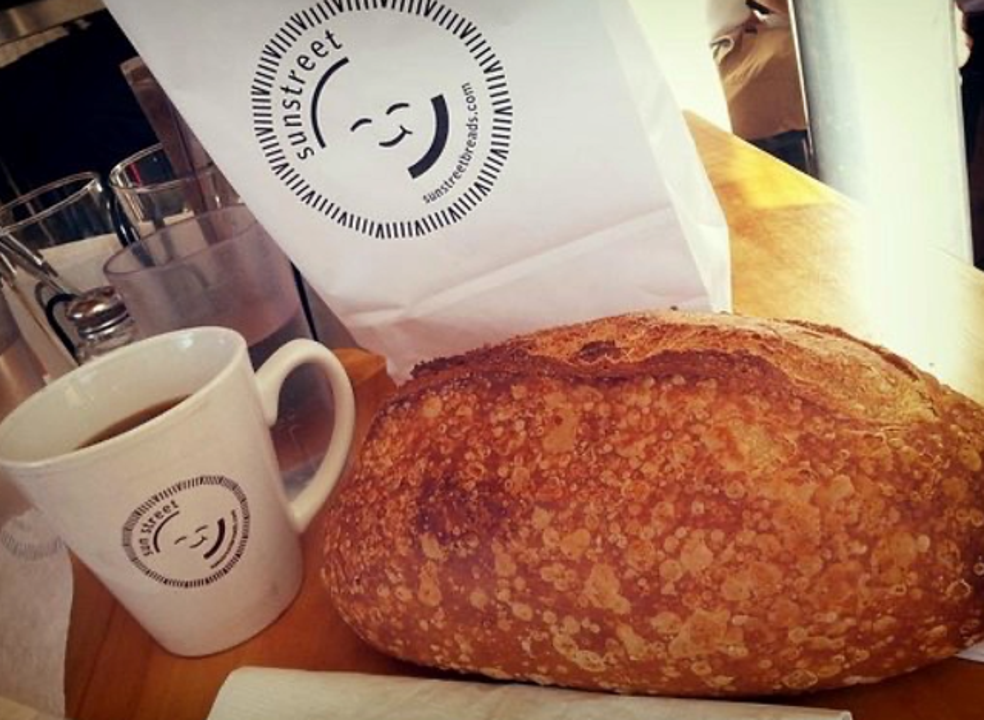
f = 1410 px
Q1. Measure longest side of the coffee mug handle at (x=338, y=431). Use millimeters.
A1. close to 72 millimeters

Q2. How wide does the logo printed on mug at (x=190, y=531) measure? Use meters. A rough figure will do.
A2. About 0.05 meters, judging by the image.

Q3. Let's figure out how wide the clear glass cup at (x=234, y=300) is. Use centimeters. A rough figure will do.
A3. Somewhere near 7 centimeters.

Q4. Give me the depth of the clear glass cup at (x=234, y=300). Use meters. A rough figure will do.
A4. Close to 0.59 meters.

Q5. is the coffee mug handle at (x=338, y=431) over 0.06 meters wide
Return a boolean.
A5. False

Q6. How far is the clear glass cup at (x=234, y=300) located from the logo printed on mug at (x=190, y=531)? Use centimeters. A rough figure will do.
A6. roughly 13 centimeters

